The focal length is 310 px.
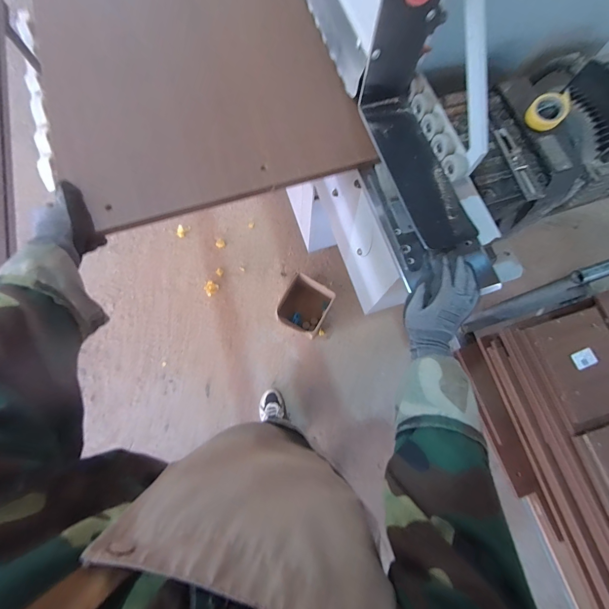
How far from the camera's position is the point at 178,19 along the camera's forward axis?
0.507 metres

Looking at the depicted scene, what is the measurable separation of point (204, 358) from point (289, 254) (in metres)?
0.600

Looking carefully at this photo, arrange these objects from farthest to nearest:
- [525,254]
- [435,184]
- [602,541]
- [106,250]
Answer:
[525,254] > [106,250] > [602,541] > [435,184]

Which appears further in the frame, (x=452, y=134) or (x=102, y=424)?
(x=102, y=424)

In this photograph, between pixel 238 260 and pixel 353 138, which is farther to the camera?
pixel 238 260

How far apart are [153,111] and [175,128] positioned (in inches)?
1.54

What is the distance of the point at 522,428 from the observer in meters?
0.941

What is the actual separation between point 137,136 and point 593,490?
127.7 cm

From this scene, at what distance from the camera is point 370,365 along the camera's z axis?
129.7 cm

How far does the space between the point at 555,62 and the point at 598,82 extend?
0.424 ft

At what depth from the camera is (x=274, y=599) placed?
17.7cm

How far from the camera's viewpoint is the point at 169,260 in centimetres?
141.5

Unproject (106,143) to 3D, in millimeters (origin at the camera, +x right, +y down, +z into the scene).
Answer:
(-291, -237, 453)

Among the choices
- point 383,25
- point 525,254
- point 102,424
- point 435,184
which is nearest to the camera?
point 383,25

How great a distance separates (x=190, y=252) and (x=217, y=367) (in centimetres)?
54.5

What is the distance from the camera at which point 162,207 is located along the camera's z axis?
44.7cm

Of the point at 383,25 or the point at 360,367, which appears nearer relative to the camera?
the point at 383,25

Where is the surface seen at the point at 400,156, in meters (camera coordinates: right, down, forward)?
(0.144, -0.221, 0.459)

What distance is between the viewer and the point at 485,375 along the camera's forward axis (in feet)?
3.381

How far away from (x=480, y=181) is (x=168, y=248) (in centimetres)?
130.5

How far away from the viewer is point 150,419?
1277mm

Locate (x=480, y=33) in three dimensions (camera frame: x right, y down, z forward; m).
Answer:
(0.210, -0.322, 0.365)

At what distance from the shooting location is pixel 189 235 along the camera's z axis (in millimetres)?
1449
